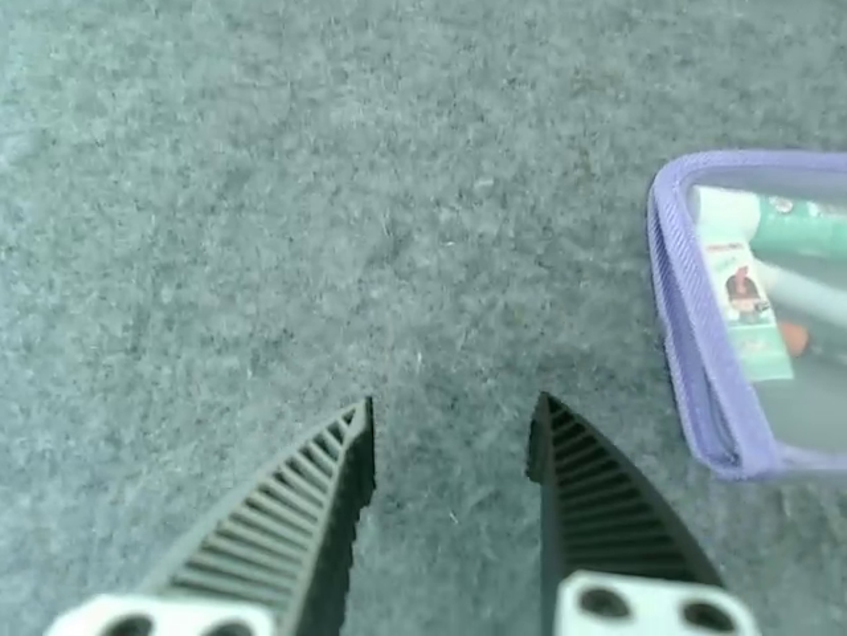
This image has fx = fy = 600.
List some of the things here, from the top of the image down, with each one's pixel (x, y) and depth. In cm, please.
- green tube: [785, 225], 21.5 cm
- clear purple-trimmed pouch: [748, 248], 20.5 cm
- white plastic tube: [827, 304], 21.6 cm
- orange object: [796, 337], 20.7 cm

